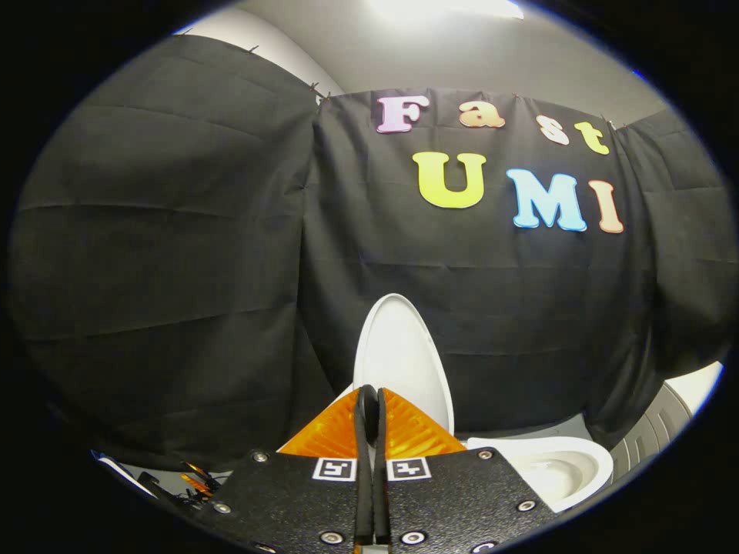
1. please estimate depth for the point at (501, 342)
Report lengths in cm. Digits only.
89.6
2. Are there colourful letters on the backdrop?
Yes, there are.
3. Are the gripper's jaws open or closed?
Closed.
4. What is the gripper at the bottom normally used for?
Grasping and holding objects.
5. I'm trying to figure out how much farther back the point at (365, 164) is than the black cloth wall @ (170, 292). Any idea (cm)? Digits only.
50.7
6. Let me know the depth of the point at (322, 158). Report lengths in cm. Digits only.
113.5
